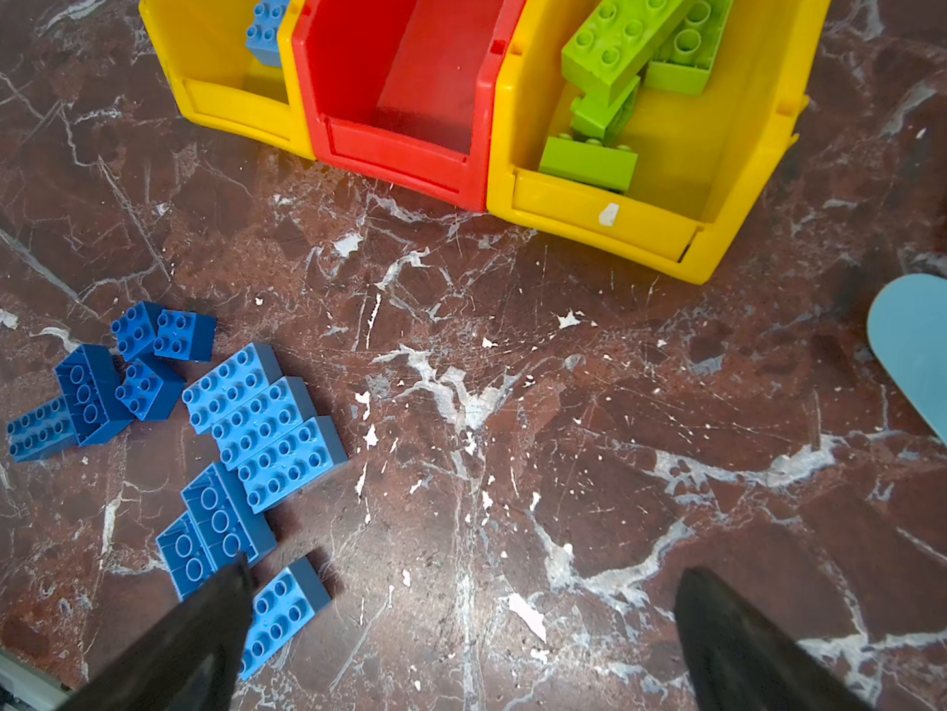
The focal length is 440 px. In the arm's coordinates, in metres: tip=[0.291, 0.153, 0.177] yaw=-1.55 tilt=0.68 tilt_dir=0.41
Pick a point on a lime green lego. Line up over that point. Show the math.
Lime green lego: pixel (679, 72)
Where the gripper would land: (536, 472)
Gap right in the picture ≈ 0.084 m
Gap up in the picture ≈ 0.200 m
Picture right, in the arm's axes = (cos(yaw), sin(yaw)) = (cos(-1.55), sin(-1.55)) = (0.021, -1.000)
Picture up, in the arm's axes = (-sin(yaw), cos(yaw)) = (1.000, 0.021)
Move = gap right × picture right + gap up × picture up = 0.084 × (0.021, -1.000) + 0.200 × (1.000, 0.021) = (0.202, -0.080) m
Goal = tip + move = (0.291, 0.153) + (0.202, -0.080) = (0.493, 0.073) m
Length of the move = √(0.202² + (-0.080)²) = 0.217 m
Lined up to begin with (within 0.02 m)? 0.217 ≥ 0.02, so no
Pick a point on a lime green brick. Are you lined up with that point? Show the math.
Lime green brick: pixel (597, 120)
Where the gripper would land: (536, 472)
Gap right in the picture ≈ 0.041 m
Gap up in the picture ≈ 0.174 m
Picture right, in the arm's axes = (cos(yaw), sin(yaw)) = (cos(-1.55), sin(-1.55)) = (0.021, -1.000)
Picture up, in the arm's axes = (-sin(yaw), cos(yaw)) = (1.000, 0.021)
Move = gap right × picture right + gap up × picture up = 0.041 × (0.021, -1.000) + 0.174 × (1.000, 0.021) = (0.175, -0.037) m
Goal = tip + move = (0.291, 0.153) + (0.175, -0.037) = (0.466, 0.116) m
Length of the move = √(0.175² + (-0.037)²) = 0.179 m
Lined up (within 0.02 m)? 0.179 ≥ 0.02, so no
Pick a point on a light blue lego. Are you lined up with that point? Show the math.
Light blue lego: pixel (249, 370)
Where the gripper would land: (536, 472)
Gap right in the picture ≈ -0.186 m
Gap up in the picture ≈ 0.057 m
Picture right, in the arm's axes = (cos(yaw), sin(yaw)) = (cos(-1.55), sin(-1.55)) = (0.021, -1.000)
Picture up, in the arm's axes = (-sin(yaw), cos(yaw)) = (1.000, 0.021)
Move = gap right × picture right + gap up × picture up = -0.186 × (0.021, -1.000) + 0.057 × (1.000, 0.021) = (0.053, 0.187) m
Goal = tip + move = (0.291, 0.153) + (0.053, 0.187) = (0.344, 0.340) m
Length of the move = √(0.053² + 0.187²) = 0.194 m
Lined up (within 0.02 m)? 0.194 ≥ 0.02, so no
